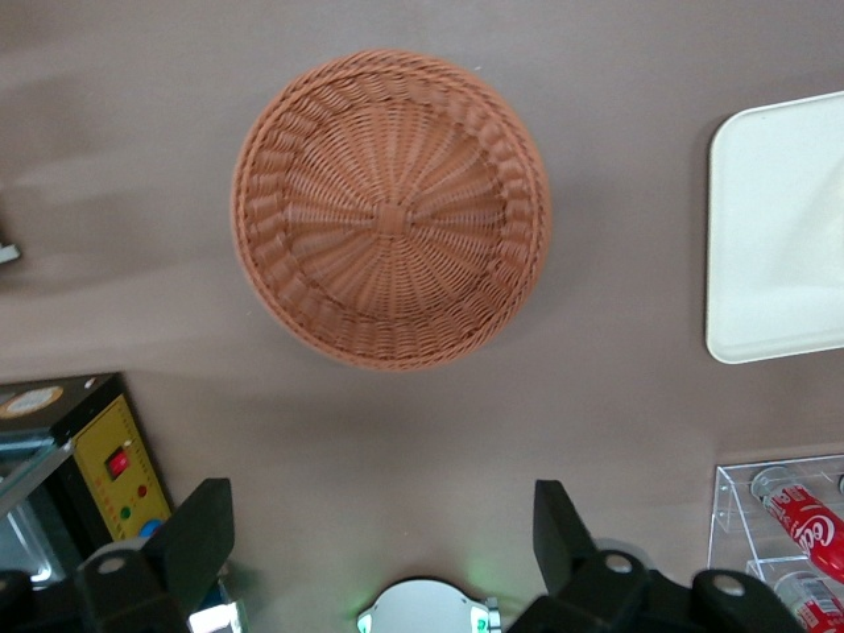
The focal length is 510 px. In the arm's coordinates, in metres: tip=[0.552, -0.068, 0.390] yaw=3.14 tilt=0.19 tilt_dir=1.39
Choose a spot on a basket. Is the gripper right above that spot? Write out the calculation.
Basket: pixel (391, 201)
Spot straight below the gripper: (423, 244)
Gap right in the image ≈ -0.031 m
Gap up in the image ≈ 0.044 m
Image right, in the arm's axes = (cos(yaw), sin(yaw)) = (cos(3.14), sin(3.14)) = (-1.000, 0.002)
Image up, in the arm's axes = (-sin(yaw), cos(yaw)) = (-0.002, -1.000)
Move = gap right × image right + gap up × image up = -0.031 × (-1.000, 0.002) + 0.044 × (-0.002, -1.000) = (0.031, -0.044) m
Target = tip + move = (0.552, -0.068) + (0.031, -0.044) = (0.583, -0.112) m
Distance to move = √(0.031² + (-0.044)²) = 0.054 m
Lined up (within 0.02 m)? 0.054 ≥ 0.02, so no
